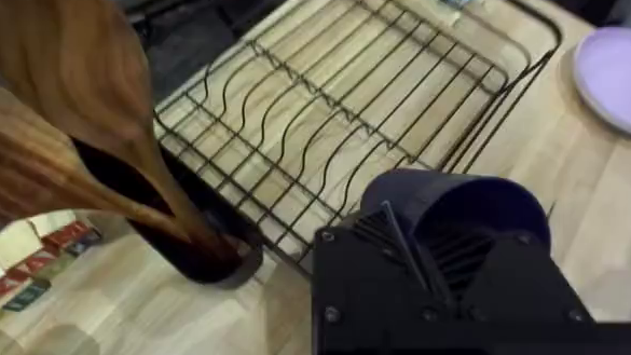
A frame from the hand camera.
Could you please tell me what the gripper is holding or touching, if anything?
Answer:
It appears to be a dark blue cup.
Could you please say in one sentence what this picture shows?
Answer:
A black gripper is at a dark blue cup beside a black wire rack on a light wooden surface, with wooden utensils in a dark container on the left.
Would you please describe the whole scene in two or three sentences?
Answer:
A black wire rack sits on a light wooden surface, with a dark container holding wooden utensils to its left and a pale lilac plate-like object at the right edge. A black gripper reaches in from the bottom towards a dark blue cup. Some small colourful items with lettering are visible at the left edge.
Between the dark holder near (x=206, y=254) and the rack near (x=362, y=92), how far is it (cm)? Return JSON.
Answer:
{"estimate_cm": 29.1}
